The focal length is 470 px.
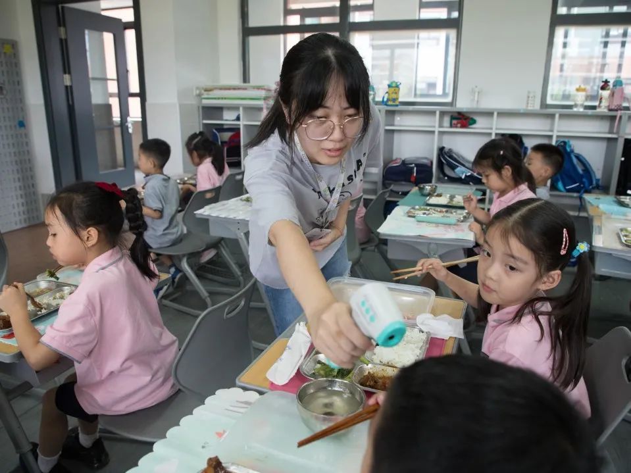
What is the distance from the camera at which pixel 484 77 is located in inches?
183

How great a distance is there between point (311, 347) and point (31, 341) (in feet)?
2.59

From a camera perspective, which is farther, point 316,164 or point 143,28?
point 143,28

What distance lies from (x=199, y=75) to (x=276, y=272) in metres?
4.43

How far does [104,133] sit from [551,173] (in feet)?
16.0

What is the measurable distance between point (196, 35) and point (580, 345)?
4939 mm

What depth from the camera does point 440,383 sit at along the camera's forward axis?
1.52 ft

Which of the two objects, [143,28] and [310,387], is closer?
[310,387]

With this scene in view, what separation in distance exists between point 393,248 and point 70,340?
70.8 inches

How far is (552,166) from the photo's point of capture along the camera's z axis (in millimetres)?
3352

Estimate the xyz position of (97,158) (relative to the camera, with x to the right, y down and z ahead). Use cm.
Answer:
(-254, -91, 547)

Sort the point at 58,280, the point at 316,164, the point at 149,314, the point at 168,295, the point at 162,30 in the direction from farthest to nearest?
the point at 162,30 → the point at 168,295 → the point at 58,280 → the point at 149,314 → the point at 316,164

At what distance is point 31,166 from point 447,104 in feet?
14.7

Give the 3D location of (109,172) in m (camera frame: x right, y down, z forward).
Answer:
(-2.47, -0.77, 5.62)

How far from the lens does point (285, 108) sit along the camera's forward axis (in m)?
1.13

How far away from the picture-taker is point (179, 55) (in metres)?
4.77

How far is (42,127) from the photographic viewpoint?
16.4ft

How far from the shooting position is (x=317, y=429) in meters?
0.85

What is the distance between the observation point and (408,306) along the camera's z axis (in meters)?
1.48

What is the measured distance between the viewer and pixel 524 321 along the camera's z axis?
4.02 feet

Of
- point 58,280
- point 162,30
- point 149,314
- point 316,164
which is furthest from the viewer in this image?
point 162,30

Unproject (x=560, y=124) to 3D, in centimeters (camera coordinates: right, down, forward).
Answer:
(237, -109, 455)

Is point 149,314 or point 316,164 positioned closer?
point 316,164
